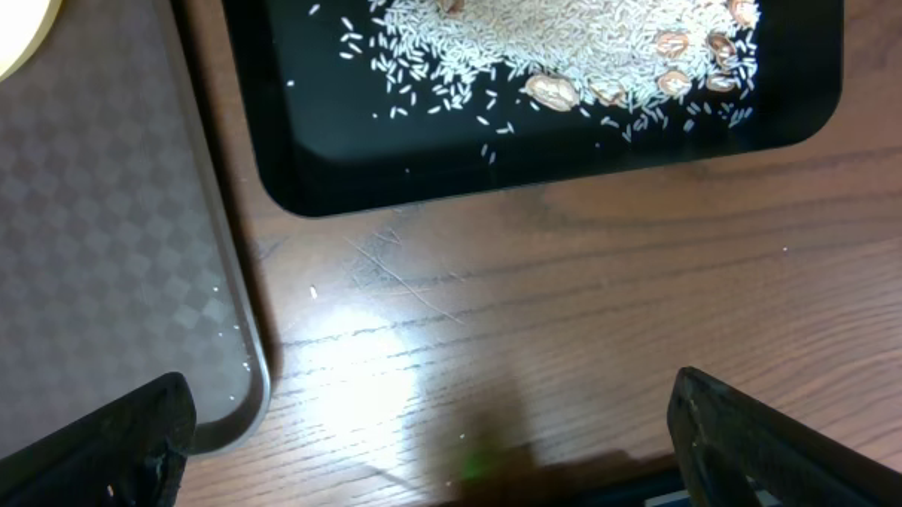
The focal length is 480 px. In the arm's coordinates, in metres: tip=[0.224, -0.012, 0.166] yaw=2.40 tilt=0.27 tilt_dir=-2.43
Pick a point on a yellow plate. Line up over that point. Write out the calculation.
Yellow plate: at (3, 2)
Going straight down, the gripper lands at: (412, 248)
Offset right in the image ≈ -0.203 m
Offset up in the image ≈ 0.126 m
Image right, in the arm's axes = (cos(yaw), sin(yaw)) = (cos(2.40), sin(2.40)) = (-0.737, 0.675)
Image up, in the arm's axes = (-sin(yaw), cos(yaw)) = (-0.675, -0.737)
Move = offset right * image right + offset up * image up = -0.203 * (-0.737, 0.675) + 0.126 * (-0.675, -0.737) = (0.065, -0.230) m
New position = tip + move = (0.224, -0.012) + (0.065, -0.230) = (0.289, -0.242) m
Distance to move = sqrt(0.065^2 + (-0.230)^2) = 0.239 m
Lined up to begin with (within 0.02 m)? 0.239 >= 0.02, so no
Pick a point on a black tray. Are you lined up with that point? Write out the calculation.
Black tray: at (344, 162)
Going straight down, the gripper lands at: (412, 248)
Offset right in the image ≈ -0.037 m
Offset up in the image ≈ 0.048 m
Image right, in the arm's axes = (cos(yaw), sin(yaw)) = (cos(2.40), sin(2.40)) = (-0.737, 0.675)
Image up, in the arm's axes = (-sin(yaw), cos(yaw)) = (-0.675, -0.737)
Move = offset right * image right + offset up * image up = -0.037 * (-0.737, 0.675) + 0.048 * (-0.675, -0.737) = (-0.005, -0.060) m
New position = tip + move = (0.224, -0.012) + (-0.005, -0.060) = (0.219, -0.072) m
Distance to move = sqrt((-0.005)^2 + (-0.060)^2) = 0.060 m
Lined up (within 0.02 m)? 0.060 >= 0.02, so no
